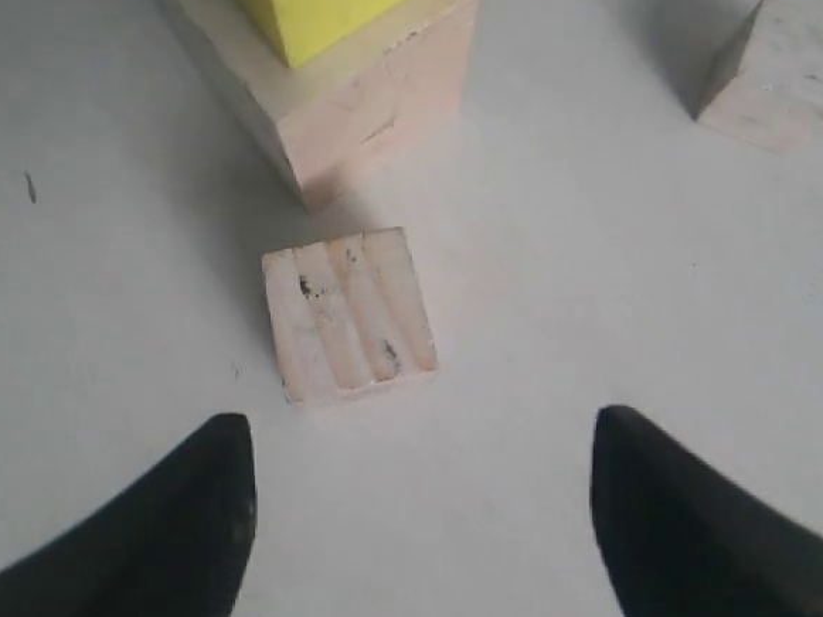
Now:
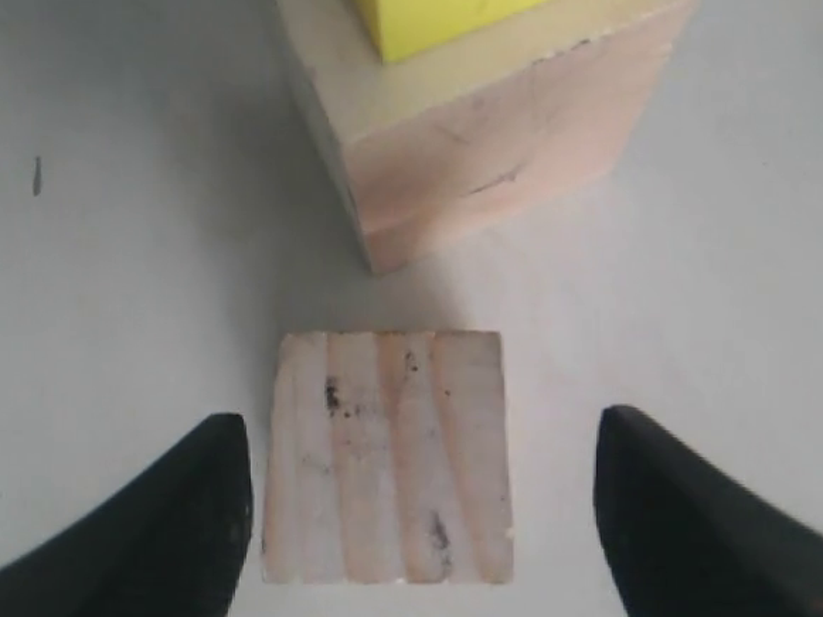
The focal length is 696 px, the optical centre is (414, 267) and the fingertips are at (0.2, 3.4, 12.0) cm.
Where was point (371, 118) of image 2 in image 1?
[290, 105]
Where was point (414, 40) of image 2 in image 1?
[307, 51]
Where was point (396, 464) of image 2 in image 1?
[354, 318]
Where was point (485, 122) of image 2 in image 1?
[363, 94]
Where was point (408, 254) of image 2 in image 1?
[331, 191]
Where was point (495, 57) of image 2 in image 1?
[359, 53]
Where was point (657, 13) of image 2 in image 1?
[455, 7]
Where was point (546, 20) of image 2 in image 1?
[386, 23]
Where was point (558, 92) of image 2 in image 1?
[406, 67]
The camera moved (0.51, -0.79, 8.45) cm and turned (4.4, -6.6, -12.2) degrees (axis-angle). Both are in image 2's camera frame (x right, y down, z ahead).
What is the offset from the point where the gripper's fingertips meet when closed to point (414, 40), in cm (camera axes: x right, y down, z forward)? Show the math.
Match in image 1: (307, 51)
Lens distortion: small
Without the rotation = (307, 51) rotated by (-4.4, 6.6, 12.2) degrees = (430, 101)
Disparity in y = 101 - 40 = 61 px
Pixels from centre = 101 - 267 = -166 px
Depth = (focal length * move down - pixels from centre * move ahead) / disparity = (696 * (-0.79) - (-166) * 8.45) / 61 = (-549.84 - (-1402.7)) / 61 = 852.86 / 61 = 14.0 cm
Right of the camera = (x - centre x) * depth / focal length = (414 - 414) * 14.0 / 696 = 0.0 cm
Down from the camera = (y - centre y) * depth / focal length = (40 - 267) * 14.0 / 696 = -4.6 cm
Offset = (right, down, depth) - fingertips = (0.0, -4.6, 14.0) - (0.2, 3.4, 12.0) = (-0.2, -8.0, 2.0) cm
Would the fingertips close on that exact spot? no
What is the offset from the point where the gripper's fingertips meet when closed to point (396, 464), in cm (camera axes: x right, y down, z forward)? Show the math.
Match in image 1: (354, 318)
Lens distortion: small
Without the rotation = (354, 318) rotated by (-4.4, 6.6, 12.2) degrees = (418, 366)
Disparity in y = 366 - 464 = -98 px
Pixels from centre = 366 - 267 = 99 px
Depth = (focal length * move down - pixels from centre * move ahead) / disparity = (696 * (-0.79) - 99 * 8.45) / (-98) = (-549.84 - 836.55) / (-98) = -1386.39 / (-98) = 14.1 cm
Right of the camera = (x - centre x) * depth / focal length = (396 - 414) * 14.1 / 696 = -0.4 cm
Down from the camera = (y - centre y) * depth / focal length = (464 - 267) * 14.1 / 696 = 4.0 cm
Offset = (right, down, depth) - fingertips = (-0.4, 4.0, 14.1) - (0.2, 3.4, 12.0) = (-0.6, 0.6, 2.1) cm
Would the fingertips close on that exact spot? no
